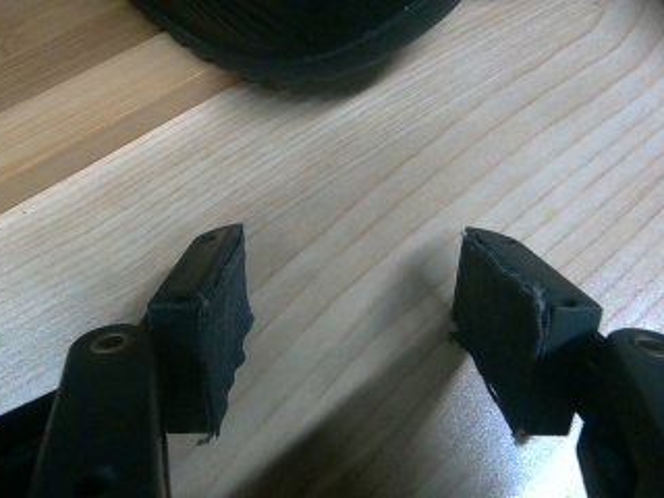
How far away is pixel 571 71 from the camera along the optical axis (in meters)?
0.142

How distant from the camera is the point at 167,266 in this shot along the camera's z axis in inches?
4.33

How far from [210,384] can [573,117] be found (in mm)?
126

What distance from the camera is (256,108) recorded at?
5.13 inches

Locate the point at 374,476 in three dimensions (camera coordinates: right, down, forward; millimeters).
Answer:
(9, 48, 95)

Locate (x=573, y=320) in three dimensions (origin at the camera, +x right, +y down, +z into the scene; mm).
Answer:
(35, 10, 67)

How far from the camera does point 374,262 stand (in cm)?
11.3

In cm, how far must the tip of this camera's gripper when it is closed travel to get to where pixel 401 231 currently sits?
1.8

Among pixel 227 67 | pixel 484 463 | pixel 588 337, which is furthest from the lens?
pixel 227 67

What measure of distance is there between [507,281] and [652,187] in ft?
0.266

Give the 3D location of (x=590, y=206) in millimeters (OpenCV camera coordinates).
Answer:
(69, -11, 123)

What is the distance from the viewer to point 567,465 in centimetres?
9.7

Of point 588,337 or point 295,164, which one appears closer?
point 588,337

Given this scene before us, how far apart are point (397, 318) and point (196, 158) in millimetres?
69

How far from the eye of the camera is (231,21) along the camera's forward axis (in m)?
0.107

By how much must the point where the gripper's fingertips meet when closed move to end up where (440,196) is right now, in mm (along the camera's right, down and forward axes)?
(25, -22, 8)

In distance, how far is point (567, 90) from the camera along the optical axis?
13.9cm

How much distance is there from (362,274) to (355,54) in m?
0.052

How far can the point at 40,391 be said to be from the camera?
97 mm

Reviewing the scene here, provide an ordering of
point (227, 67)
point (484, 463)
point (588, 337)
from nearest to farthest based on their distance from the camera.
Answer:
point (588, 337) → point (484, 463) → point (227, 67)

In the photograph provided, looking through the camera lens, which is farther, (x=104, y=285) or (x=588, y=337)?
(x=104, y=285)

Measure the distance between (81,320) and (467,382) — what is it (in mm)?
91

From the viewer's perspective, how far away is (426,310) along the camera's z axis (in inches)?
4.31

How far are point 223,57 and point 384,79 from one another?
0.162ft

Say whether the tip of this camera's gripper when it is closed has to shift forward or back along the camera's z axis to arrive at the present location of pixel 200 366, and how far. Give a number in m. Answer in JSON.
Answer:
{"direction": "back", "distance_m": 0.046}

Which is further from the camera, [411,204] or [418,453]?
[411,204]

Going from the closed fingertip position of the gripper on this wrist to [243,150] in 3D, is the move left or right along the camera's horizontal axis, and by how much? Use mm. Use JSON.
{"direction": "left", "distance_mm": 29}
